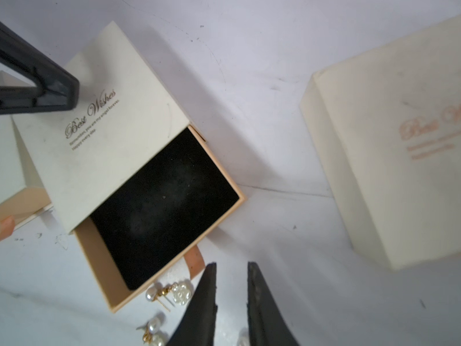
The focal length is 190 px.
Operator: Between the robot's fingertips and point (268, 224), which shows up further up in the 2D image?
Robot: point (268, 224)
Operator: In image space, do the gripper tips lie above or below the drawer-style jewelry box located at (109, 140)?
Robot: below
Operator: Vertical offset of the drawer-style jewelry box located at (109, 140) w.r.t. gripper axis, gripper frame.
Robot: 5.0 centimeters up
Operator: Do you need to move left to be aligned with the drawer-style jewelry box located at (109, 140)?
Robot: yes
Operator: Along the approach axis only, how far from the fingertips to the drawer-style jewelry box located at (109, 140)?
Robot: 4.5 centimeters
